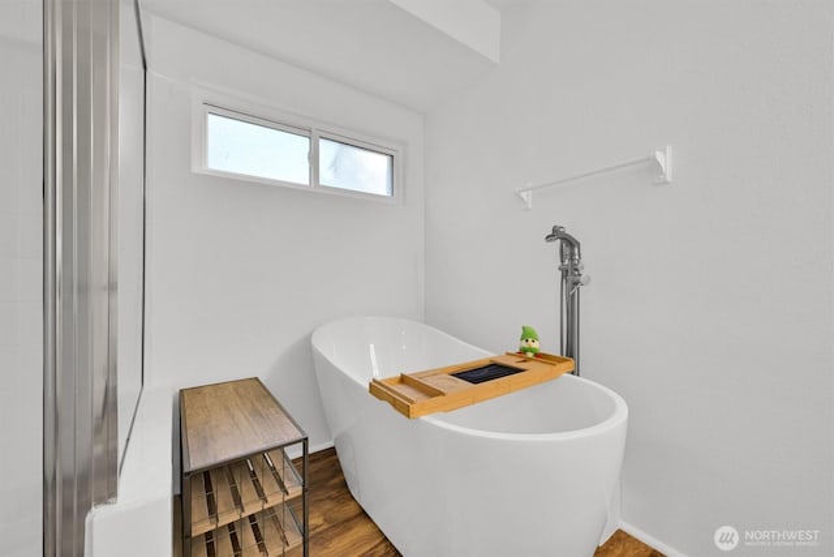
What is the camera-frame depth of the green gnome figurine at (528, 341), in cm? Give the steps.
Opposite edges: (529, 325), (529, 357)
Physical size across the line of sight ≈ 14.0 cm
Size in pixels = 357 − 325 = 32 px
Focal length ≈ 340 px
Depth = focal length × physical size ÷ size in pixels = 340 × 14.0 ÷ 32 = 148.8 cm
